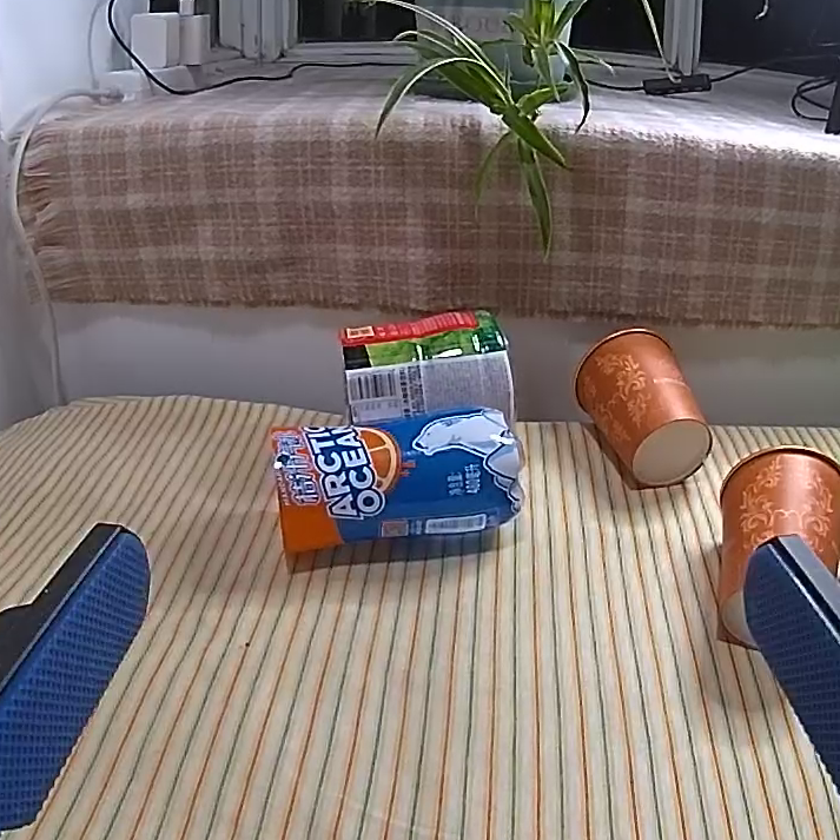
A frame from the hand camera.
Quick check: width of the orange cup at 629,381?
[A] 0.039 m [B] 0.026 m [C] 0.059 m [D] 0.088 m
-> [C]
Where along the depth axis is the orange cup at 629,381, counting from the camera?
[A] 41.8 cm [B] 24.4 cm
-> [A]
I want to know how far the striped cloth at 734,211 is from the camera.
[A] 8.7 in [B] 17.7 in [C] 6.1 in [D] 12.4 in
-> [B]
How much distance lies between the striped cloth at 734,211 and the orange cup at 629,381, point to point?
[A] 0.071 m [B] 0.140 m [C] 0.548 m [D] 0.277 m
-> [B]
